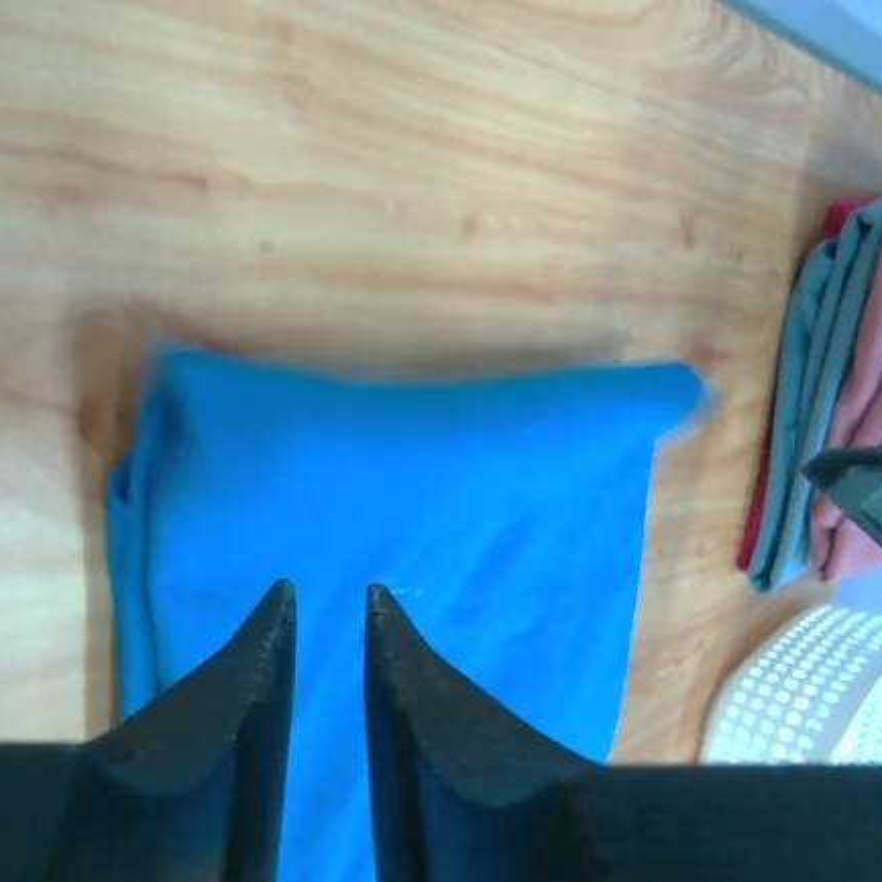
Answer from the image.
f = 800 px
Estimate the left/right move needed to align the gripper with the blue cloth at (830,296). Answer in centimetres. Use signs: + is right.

27.0

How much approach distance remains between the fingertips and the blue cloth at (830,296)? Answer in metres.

0.280

